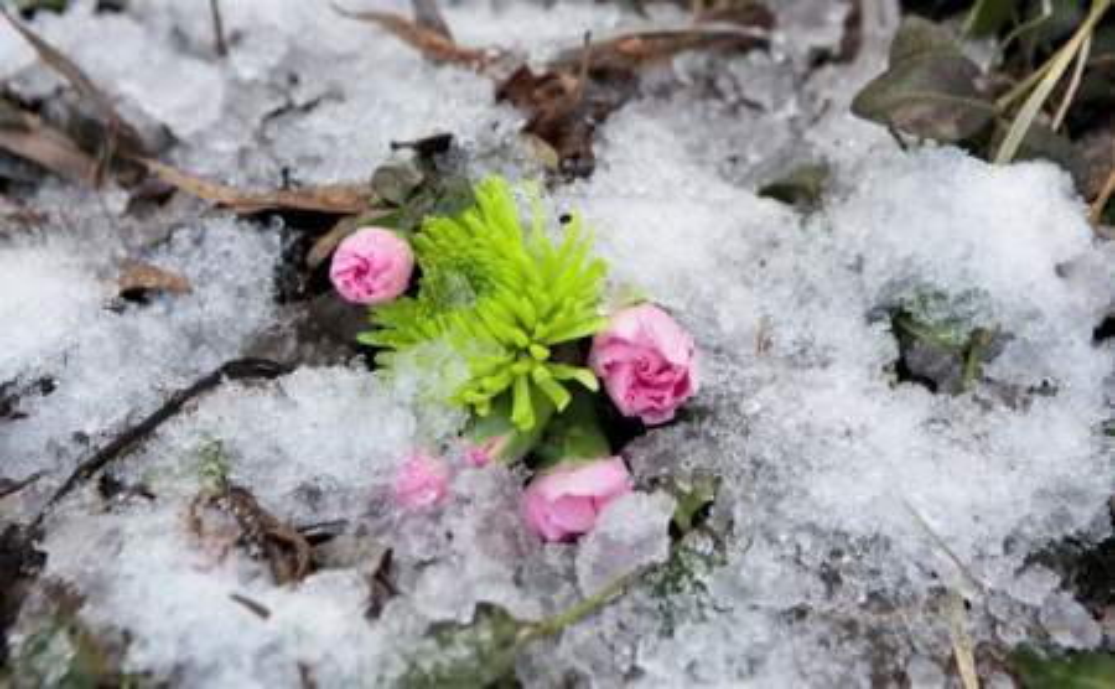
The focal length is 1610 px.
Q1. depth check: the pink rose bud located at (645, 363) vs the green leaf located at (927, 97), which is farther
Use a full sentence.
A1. Between the pink rose bud located at (645, 363) and the green leaf located at (927, 97), the more distant from the lens is the green leaf.

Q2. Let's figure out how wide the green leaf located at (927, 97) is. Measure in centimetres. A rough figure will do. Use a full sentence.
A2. The width across the green leaf located at (927, 97) works out to 3 centimetres.

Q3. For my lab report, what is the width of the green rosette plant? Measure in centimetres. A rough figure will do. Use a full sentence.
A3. The real-world width of the green rosette plant is close to 7 centimetres.

